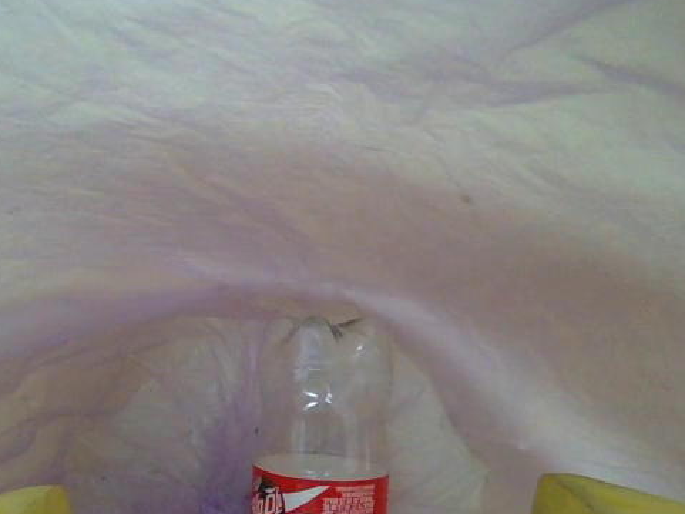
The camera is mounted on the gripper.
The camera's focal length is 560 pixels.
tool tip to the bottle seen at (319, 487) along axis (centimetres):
9.8
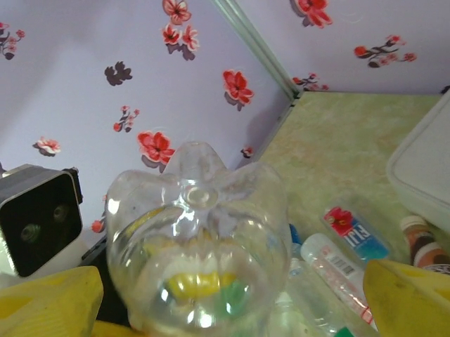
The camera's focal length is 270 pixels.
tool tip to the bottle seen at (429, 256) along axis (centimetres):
20.3
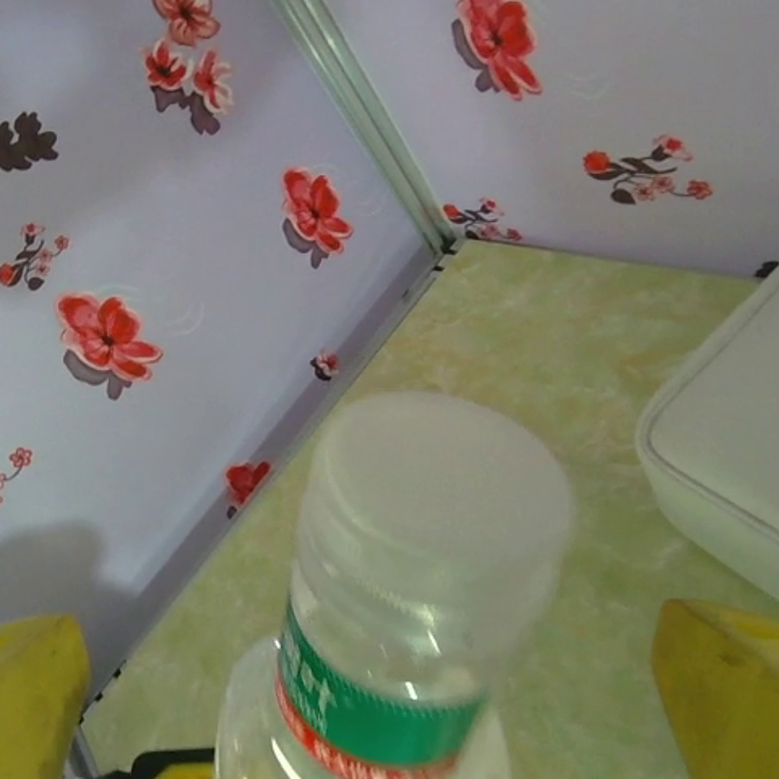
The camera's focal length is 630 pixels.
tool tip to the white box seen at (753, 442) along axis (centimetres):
25.7
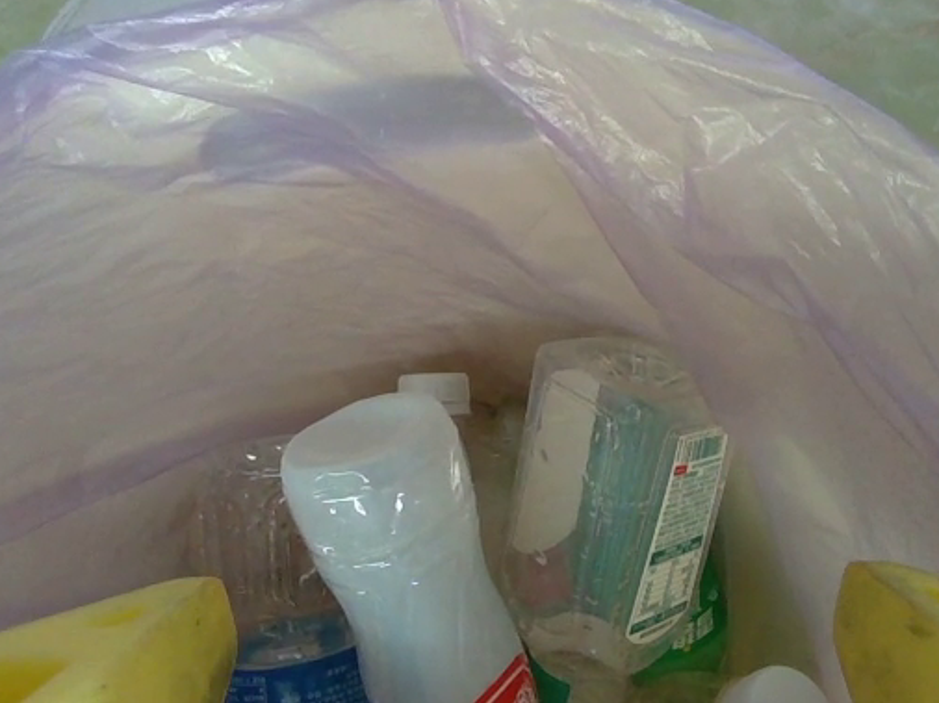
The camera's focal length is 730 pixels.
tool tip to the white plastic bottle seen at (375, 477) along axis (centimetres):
8.6
